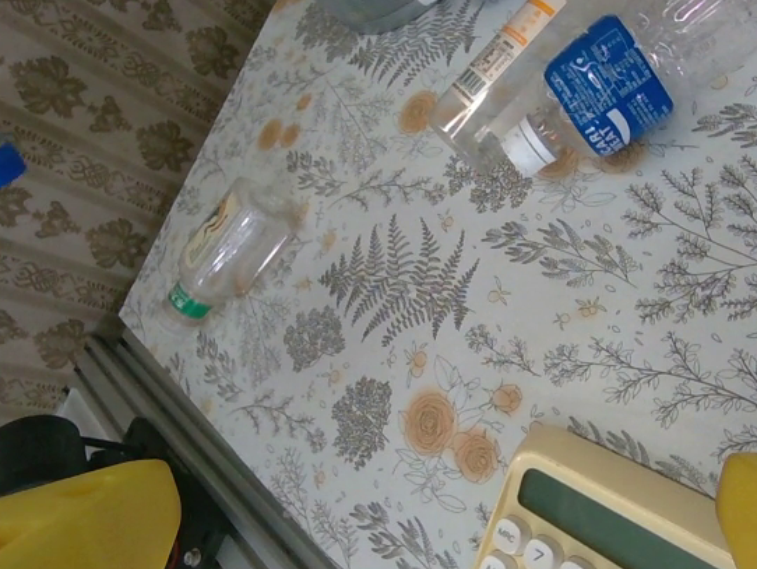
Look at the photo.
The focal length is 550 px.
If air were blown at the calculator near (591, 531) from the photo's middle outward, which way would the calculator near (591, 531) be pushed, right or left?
right
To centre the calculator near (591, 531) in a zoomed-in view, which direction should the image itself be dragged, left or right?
left
